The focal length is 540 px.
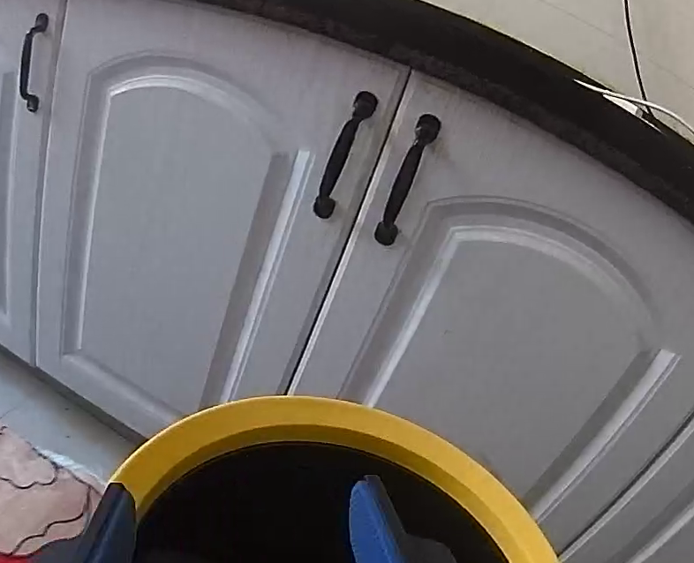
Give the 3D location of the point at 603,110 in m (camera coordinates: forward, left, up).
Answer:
(0.383, -0.206, 0.139)

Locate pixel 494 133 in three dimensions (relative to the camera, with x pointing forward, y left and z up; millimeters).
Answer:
(441, -127, 127)

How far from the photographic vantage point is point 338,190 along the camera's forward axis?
507 mm

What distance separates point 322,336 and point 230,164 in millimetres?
202

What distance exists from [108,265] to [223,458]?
43.2 centimetres

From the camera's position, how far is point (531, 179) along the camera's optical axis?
1.459 feet

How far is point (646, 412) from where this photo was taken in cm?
47.7

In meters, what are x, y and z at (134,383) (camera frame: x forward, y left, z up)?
(0.698, 0.291, -0.137)

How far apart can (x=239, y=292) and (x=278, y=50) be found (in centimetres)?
26.2

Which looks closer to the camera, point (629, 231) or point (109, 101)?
point (629, 231)

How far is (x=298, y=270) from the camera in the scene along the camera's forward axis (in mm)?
552

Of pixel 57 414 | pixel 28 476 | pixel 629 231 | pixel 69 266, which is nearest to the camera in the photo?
pixel 28 476

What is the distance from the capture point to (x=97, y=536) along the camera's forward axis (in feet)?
0.28

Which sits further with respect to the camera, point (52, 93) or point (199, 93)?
point (52, 93)

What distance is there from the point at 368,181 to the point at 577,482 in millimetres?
382

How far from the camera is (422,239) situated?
1.631ft

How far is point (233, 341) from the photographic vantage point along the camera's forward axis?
61.3 cm

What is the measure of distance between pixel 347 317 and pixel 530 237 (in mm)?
201

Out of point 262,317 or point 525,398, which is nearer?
point 525,398

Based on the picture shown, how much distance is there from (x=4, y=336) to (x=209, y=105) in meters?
0.56

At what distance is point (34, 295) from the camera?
0.70m

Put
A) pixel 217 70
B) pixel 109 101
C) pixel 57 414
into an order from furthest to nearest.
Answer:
pixel 57 414 > pixel 109 101 > pixel 217 70

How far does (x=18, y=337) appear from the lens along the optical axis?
2.473 feet
